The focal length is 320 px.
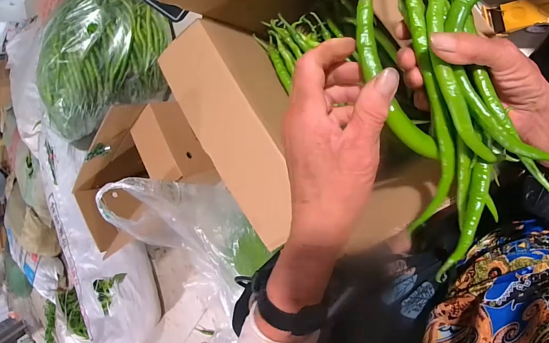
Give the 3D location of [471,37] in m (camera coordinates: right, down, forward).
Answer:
(0.120, -0.091, 0.165)

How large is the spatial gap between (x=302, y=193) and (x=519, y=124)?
6.94 inches

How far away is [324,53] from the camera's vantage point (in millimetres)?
209

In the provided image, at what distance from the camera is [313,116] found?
0.20 metres

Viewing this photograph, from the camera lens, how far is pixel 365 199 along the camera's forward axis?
0.20m

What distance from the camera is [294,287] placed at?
214 mm

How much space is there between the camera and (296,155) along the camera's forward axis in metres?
0.20

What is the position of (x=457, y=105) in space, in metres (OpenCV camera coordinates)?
(0.115, -0.045, 0.179)

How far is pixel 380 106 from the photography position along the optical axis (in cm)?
19.3

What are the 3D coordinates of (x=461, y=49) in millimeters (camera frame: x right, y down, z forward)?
(112, -81, 167)

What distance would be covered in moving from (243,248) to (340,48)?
1.058ft

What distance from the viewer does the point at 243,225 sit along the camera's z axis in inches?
18.46

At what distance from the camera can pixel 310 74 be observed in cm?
20.3

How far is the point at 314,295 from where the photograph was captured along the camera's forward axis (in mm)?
229
